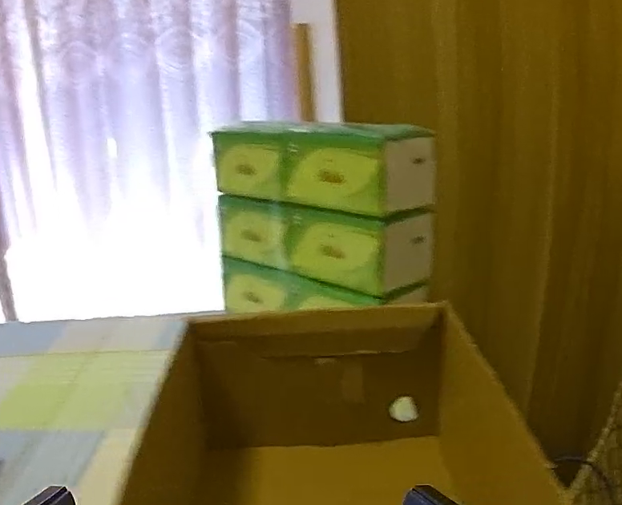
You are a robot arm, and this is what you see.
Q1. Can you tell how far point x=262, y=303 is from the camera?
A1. 29.2 in

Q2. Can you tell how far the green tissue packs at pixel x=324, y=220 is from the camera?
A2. 25.2 in

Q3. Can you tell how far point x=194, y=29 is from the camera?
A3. 59.3 in

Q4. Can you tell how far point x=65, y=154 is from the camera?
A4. 61.7 in

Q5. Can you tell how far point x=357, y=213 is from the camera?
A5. 23.8 in

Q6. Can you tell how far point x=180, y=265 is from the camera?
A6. 66.8 in

